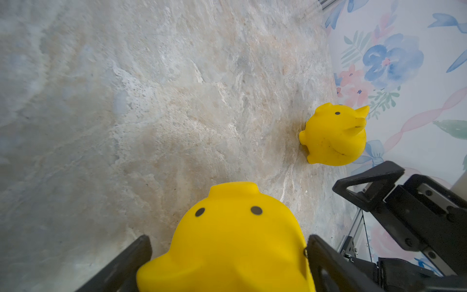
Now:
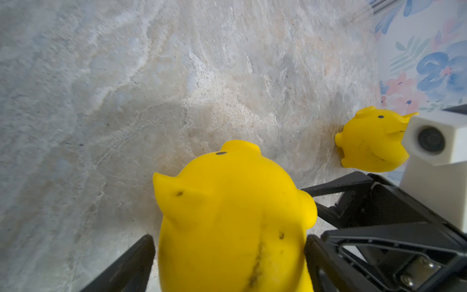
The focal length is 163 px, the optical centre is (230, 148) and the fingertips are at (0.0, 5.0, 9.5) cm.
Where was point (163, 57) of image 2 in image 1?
[73, 78]
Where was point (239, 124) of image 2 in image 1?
[192, 144]
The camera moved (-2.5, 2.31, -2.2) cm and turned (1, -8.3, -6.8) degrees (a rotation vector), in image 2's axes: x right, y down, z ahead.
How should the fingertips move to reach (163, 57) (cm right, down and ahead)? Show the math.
Same point in image 1: (73, 78)
Lens distortion: small
Corrected for the turn = (73, 78) rotated by (-1, 8.3, 6.8) degrees = (122, 74)
Parallax in x = 122 - 163 = -41 px
Pixels from centre = 122 - 230 = -108 px
Depth = (focal length × move right - pixels from centre × move ahead) / parallax = (163 × (-2.5) - (-108) × (-2.2)) / (-41) = (-407.5 - 237.6) / (-41) = -645.1 / (-41) = 15.7 cm
Right of the camera ≈ -6.4 cm
Down from the camera ≈ -8.2 cm
From the fingertips = (right, down, depth) - fingertips = (-6.4, -8.2, 15.7) - (0.0, 5.0, 9.5) = (-6.4, -13.2, 6.2) cm
Between the fingers? no
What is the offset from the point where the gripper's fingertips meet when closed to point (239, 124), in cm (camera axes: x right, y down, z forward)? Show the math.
Same point in image 1: (192, 144)
Lens distortion: small
Corrected for the turn = (192, 144) rotated by (-1, 8.3, 6.8) degrees = (217, 144)
Parallax in x = 217 - 239 = -22 px
Pixels from centre = 217 - 230 = -13 px
Depth = (focal length × move right - pixels from centre × move ahead) / parallax = (163 × (-2.5) - (-13) × (-2.2)) / (-22) = (-407.5 - 28.6) / (-22) = -436.1 / (-22) = 19.8 cm
Right of the camera ≈ 1.1 cm
Down from the camera ≈ -2.7 cm
From the fingertips = (right, down, depth) - fingertips = (1.1, -2.7, 19.8) - (0.0, 5.0, 9.5) = (1.1, -7.7, 10.3) cm
Between the fingers? no
